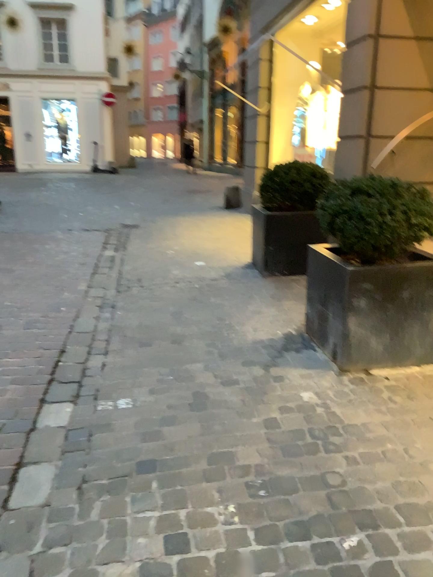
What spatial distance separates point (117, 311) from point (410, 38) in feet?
11.0

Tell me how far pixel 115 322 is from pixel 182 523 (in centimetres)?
197

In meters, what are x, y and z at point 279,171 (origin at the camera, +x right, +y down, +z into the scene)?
(0.59, -1.02, 4.41)

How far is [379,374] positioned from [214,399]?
3.04ft

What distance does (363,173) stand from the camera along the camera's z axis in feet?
14.0

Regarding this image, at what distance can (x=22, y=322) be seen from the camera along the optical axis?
3.38 meters

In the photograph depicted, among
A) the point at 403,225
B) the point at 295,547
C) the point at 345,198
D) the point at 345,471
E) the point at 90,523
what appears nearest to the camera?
the point at 295,547

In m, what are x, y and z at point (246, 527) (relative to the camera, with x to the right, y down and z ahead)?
(0.10, 0.82, 1.60)

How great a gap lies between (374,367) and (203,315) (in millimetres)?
1317

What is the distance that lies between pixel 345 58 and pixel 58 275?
10.8 feet

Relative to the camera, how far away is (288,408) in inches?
91.0

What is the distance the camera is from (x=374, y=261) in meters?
2.70

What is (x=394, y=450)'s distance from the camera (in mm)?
1976

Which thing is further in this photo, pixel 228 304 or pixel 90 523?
pixel 228 304

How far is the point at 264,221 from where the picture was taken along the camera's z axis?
4359 mm

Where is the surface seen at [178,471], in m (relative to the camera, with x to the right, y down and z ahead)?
(-0.15, 0.74, 1.87)

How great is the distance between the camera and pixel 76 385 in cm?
256

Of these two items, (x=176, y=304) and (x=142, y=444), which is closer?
(x=142, y=444)

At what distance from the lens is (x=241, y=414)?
2.26 m

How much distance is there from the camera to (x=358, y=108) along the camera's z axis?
4.23m

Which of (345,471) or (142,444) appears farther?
(142,444)

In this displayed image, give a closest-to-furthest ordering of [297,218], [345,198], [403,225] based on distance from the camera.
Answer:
[403,225]
[345,198]
[297,218]

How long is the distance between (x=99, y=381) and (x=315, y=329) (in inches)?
54.3
